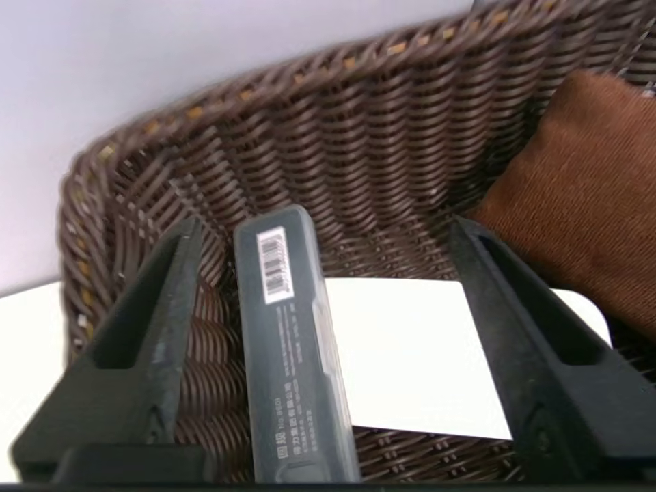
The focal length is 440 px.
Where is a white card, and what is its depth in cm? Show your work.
Location: (413, 356)
Endpoints: (403, 279), (431, 432)
Size in the image = √((431 − 403)² + (432 − 279)²) = 156 px
True size ≈ 5.9 cm
Depth = focal length × true size / size in the image = 440 × 5.9 / 156 = 16.6 cm
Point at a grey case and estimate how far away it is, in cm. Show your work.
Location: (290, 356)
Endpoints: (244, 355), (335, 342)
Size in the image = √((335 − 244)² + (355 − 342)²) = 92 px
True size ≈ 3.5 cm
Depth = focal length × true size / size in the image = 440 × 3.5 / 92 = 16.7 cm
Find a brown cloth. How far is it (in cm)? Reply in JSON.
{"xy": [618, 206], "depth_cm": 16.3}
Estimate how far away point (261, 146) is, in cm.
17.9
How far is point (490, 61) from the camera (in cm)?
17.6
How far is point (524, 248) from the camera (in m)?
0.189
